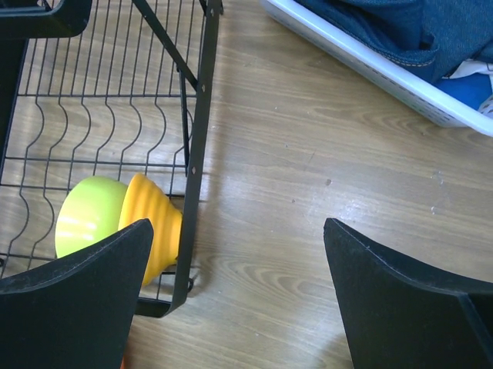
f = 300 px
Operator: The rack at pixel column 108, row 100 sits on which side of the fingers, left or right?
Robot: Left, no doubt.
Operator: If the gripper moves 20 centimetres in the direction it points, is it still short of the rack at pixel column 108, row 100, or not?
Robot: Yes.
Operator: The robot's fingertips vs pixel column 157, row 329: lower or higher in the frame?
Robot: The robot's fingertips are higher in the frame.
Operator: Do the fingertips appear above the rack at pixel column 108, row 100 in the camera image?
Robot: No.
